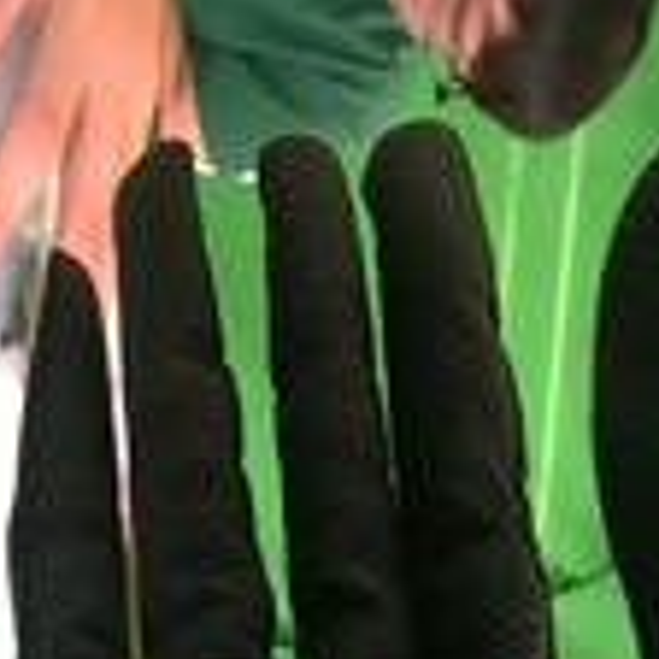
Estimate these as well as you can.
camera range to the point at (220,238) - 54.4 in
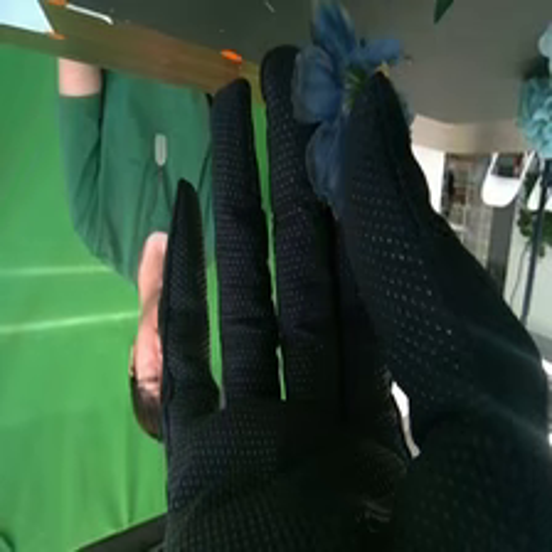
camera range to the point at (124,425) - 46.3 in
